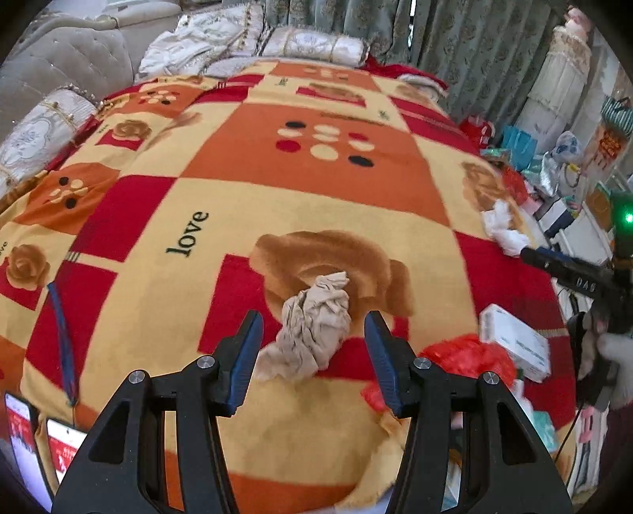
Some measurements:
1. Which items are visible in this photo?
The photo shows a bed with a patterned blanket, pillows, crumpled pale wads, a white box, red plastic, two phones, curtains and black gripper jaws.
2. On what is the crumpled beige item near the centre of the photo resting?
On the patterned blanket.
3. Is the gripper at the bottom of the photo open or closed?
The gripper is open.
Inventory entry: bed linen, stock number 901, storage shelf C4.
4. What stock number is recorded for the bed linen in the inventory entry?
The recorded stock number is 901.
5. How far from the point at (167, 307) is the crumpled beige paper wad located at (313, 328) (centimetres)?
about 11.7 centimetres
